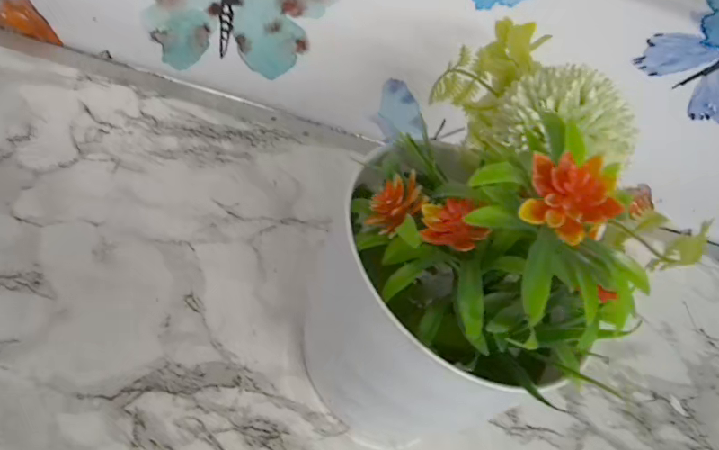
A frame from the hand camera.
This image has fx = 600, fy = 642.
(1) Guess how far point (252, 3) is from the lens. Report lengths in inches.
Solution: The depth is 16.7 inches.
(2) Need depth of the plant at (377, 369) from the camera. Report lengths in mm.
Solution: It's roughly 282 millimeters from the lens.
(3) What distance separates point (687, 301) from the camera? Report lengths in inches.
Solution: It's 21.3 inches away.
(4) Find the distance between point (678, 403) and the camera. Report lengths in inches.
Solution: 18.7 inches or so.
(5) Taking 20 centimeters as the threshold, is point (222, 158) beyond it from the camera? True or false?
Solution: true
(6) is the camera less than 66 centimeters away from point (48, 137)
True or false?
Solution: true
